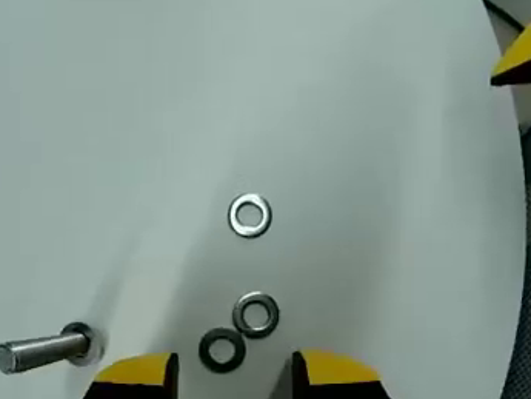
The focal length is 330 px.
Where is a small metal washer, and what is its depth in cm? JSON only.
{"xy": [257, 298], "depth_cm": 13.2}
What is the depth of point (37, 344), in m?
0.083
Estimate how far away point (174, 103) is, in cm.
15.8
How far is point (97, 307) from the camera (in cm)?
13.0
